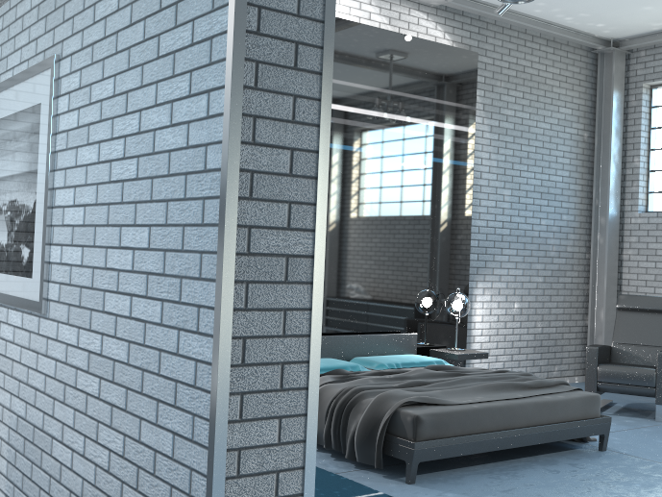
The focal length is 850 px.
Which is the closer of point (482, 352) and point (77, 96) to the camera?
point (77, 96)

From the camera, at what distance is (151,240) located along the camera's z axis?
2.58m

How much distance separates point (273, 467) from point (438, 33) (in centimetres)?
691

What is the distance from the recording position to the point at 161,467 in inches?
96.4

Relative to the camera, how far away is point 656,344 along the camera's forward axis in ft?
26.4

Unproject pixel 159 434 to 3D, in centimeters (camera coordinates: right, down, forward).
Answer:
(-49, 53, 248)

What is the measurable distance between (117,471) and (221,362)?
774 millimetres

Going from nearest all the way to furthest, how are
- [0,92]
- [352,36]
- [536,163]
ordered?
[0,92] < [352,36] < [536,163]

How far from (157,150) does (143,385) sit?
70cm

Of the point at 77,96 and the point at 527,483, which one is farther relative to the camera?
the point at 527,483

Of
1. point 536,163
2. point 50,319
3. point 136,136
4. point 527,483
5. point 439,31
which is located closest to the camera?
point 136,136

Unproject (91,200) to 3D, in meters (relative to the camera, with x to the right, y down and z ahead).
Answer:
(-0.83, -0.17, 3.02)

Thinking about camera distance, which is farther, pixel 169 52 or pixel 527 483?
pixel 527 483

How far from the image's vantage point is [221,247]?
2.19m

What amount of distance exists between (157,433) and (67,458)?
0.80 meters

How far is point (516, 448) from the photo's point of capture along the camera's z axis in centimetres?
625

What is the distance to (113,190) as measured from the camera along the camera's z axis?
2.85 meters

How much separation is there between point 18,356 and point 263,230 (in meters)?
1.89

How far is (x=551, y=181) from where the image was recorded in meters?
9.50

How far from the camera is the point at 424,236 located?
8.25 meters

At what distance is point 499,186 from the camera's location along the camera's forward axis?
9.03 m

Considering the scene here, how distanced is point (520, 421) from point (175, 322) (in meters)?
3.86

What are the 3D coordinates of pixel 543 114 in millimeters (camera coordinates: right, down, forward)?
(2379, -1497, 9401)
